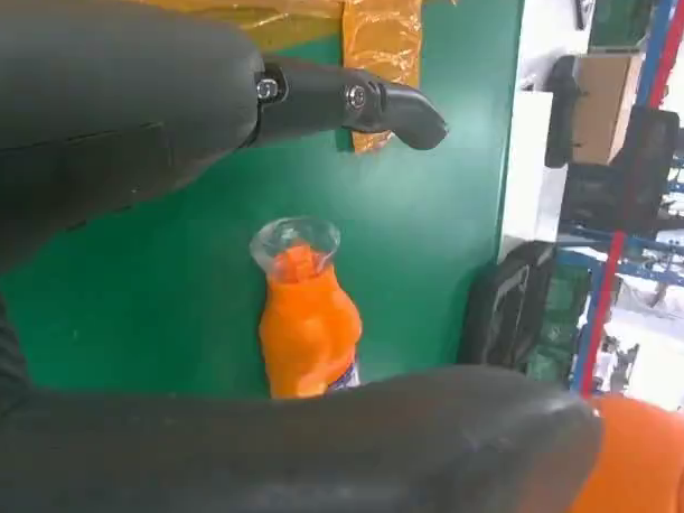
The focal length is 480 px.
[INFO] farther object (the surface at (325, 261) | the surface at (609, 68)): The surface at (609, 68)
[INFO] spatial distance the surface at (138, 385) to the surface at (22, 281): 94 millimetres
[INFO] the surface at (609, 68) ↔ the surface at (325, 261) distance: 903 millimetres
